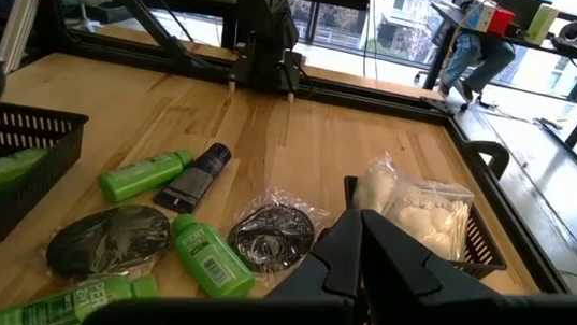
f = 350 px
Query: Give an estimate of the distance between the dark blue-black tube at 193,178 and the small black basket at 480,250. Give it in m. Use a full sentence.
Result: The distance from the dark blue-black tube at 193,178 to the small black basket at 480,250 is 0.321 m.
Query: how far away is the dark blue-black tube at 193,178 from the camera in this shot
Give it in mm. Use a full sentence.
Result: Relative to the camera, the dark blue-black tube at 193,178 sits at a depth of 388 mm.
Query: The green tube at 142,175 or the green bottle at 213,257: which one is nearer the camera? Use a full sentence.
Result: Of the green tube at 142,175 and the green bottle at 213,257, nearest the camera position is the green bottle.
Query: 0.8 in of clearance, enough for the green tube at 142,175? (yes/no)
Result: no
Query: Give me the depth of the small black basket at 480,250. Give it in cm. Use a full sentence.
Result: The small black basket at 480,250 appears at a camera distance of 36.8 cm.
